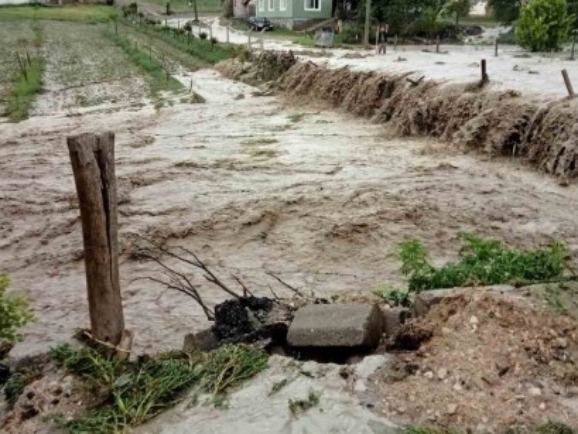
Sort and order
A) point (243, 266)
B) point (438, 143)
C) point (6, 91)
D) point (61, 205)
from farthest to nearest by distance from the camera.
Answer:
point (6, 91) → point (438, 143) → point (61, 205) → point (243, 266)

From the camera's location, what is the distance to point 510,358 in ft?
14.7

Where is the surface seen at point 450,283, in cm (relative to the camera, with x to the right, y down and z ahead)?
(154, 63, 582)

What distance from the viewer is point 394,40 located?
110 feet

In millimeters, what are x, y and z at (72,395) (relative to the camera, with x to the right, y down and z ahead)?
(-1618, 1329, 4634)

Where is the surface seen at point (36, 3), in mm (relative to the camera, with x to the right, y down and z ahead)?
(-25617, -21631, 60912)

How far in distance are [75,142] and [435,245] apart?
17.5 feet

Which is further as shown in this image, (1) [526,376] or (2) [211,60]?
(2) [211,60]

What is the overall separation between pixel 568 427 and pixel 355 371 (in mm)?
1493

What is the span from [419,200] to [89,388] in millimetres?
6428

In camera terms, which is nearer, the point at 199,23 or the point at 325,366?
the point at 325,366

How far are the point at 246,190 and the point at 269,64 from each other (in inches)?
567

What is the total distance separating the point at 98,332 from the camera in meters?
4.87

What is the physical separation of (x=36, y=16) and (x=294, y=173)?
4657 cm

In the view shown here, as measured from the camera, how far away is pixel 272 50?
85.0 feet

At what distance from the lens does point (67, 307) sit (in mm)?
7177

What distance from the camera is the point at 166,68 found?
2598 centimetres

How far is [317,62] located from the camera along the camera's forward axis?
21618mm

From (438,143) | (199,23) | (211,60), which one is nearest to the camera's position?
(438,143)

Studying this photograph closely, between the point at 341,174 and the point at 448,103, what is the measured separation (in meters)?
4.13

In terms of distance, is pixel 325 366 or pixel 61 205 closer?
pixel 325 366

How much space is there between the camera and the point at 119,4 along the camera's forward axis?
62.6 m

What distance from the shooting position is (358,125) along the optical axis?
1634cm
